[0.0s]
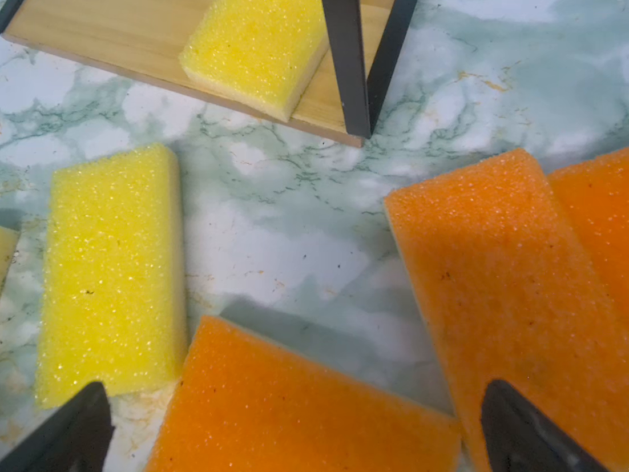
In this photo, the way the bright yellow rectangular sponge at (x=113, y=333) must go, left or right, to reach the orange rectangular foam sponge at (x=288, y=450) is right.
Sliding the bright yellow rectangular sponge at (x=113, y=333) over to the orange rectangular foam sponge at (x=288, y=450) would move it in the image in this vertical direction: down.
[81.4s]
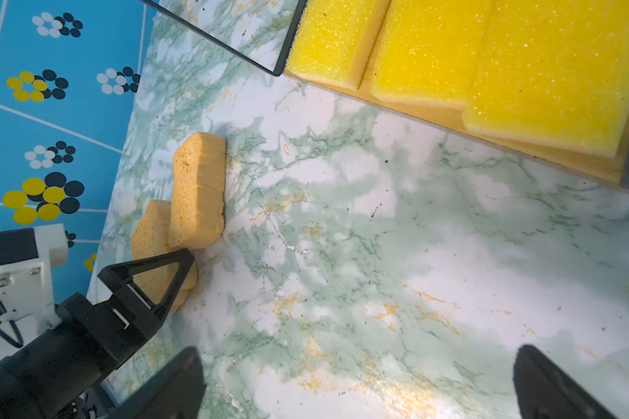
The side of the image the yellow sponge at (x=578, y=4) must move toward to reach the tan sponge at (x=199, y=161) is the left.
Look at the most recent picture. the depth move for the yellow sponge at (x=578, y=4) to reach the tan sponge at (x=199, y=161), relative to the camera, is farther
